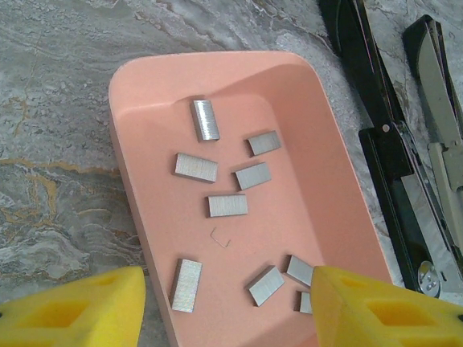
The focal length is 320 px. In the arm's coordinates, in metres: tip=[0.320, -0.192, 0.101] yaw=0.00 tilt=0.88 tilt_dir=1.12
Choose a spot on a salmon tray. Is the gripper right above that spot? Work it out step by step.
Salmon tray: at (147, 133)
Where the gripper would land: (161, 279)
Error right in the image ~ -0.010 m
Error up in the image ~ 0.079 m
Image right, in the arm's axes = (cos(yaw), sin(yaw)) = (cos(0.00), sin(0.00)) = (1.000, 0.000)
Image up, in the arm's axes = (-sin(yaw), cos(yaw)) = (0.000, 1.000)
Move = error right * image right + error up * image up = -0.010 * (1.000, 0.000) + 0.079 * (0.000, 1.000) = (-0.010, 0.079) m
Target = tip + move = (0.320, -0.192) + (-0.010, 0.079) = (0.310, -0.113) m
Length of the move = sqrt((-0.010)**2 + 0.079**2) = 0.080 m
Lined up (within 0.02 m)? 0.080 >= 0.02, so no
